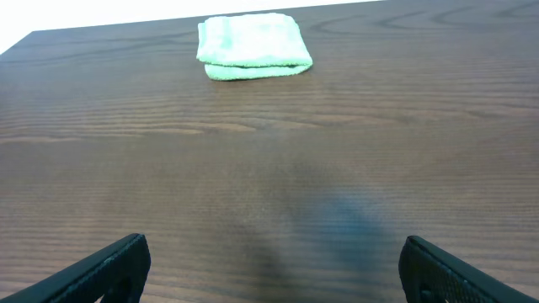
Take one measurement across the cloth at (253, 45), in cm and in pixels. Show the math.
Real span ≈ 14.6 cm
Edges: (198, 50), (302, 42)
Span in pixels = √((302 − 198)² + (50 − 42)²) = 104 px
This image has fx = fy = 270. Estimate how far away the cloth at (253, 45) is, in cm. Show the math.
Depth = focal length × real span ÷ span in pixels = 270 × 14.6 ÷ 104 = 37.9 cm
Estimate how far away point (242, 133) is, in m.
0.314
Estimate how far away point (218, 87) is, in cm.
38.2
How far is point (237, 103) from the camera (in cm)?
35.1
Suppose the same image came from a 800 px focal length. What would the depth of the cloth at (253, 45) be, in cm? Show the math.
Depth = focal length × real span ÷ span in pixels = 800 × 14.6 ÷ 104 = 112.3 cm
